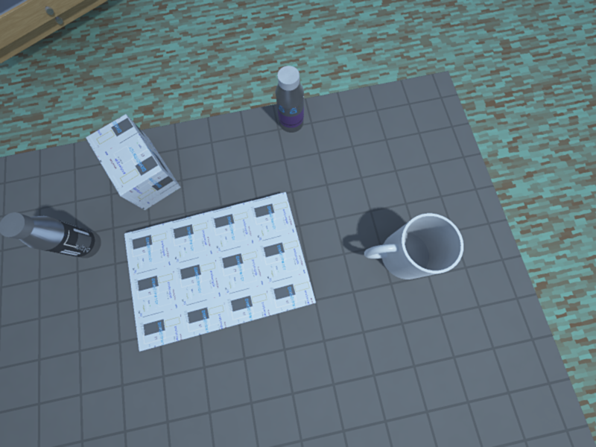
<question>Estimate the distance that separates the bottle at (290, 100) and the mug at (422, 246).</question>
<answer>About 29.7cm apart.</answer>
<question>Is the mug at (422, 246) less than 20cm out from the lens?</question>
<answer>no</answer>
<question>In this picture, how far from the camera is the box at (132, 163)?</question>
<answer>That's 44.0cm.</answer>
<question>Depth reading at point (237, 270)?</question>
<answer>Around 44.1cm.</answer>
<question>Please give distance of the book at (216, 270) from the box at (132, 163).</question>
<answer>Estimated: 19.6cm.</answer>
